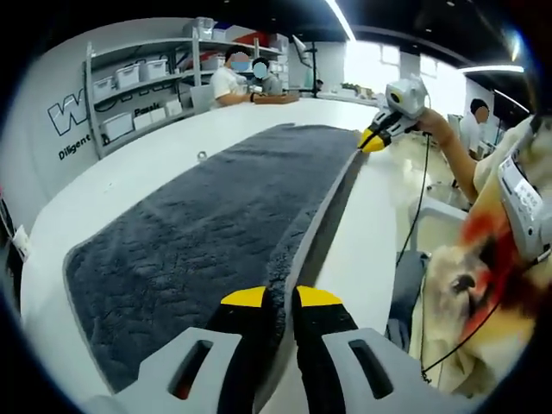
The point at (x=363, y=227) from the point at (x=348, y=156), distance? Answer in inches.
roughly 7.6 inches

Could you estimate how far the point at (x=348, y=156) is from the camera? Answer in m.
Roughly 0.341 metres from the viewpoint.

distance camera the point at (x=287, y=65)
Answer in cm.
Roughly 390.4 centimetres from the viewpoint.

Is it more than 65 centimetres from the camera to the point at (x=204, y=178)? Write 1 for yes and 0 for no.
0

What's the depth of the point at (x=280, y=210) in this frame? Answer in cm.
It's 21.7 centimetres away.

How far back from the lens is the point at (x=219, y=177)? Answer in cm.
Approximately 29.0 centimetres.

